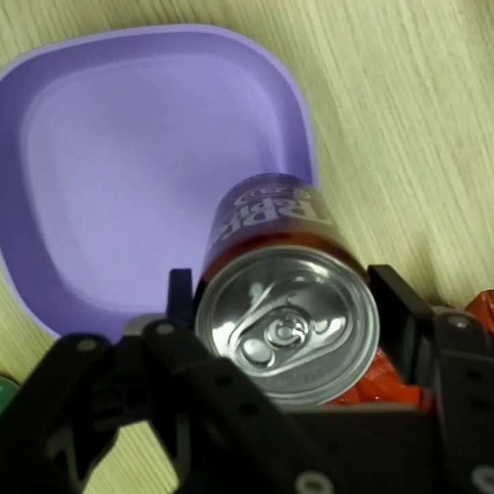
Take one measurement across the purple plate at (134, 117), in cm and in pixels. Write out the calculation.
Actual span ≈ 18.6 cm
Edge pixels: (1, 261), (254, 41)
Apparent span = √((254 − 1)² + (261 − 41)²) = 335 px
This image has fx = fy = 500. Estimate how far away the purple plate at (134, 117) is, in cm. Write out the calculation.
Distance = focal length × actual span / apparent span = 500 × 18.6 / 335 = 27.8 cm
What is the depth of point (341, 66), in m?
0.265
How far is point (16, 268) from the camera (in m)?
0.301
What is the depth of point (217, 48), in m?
0.255
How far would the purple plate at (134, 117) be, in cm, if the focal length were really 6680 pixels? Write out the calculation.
Distance = focal length × actual span / apparent span = 6680 × 18.6 / 335 = 370.9 cm
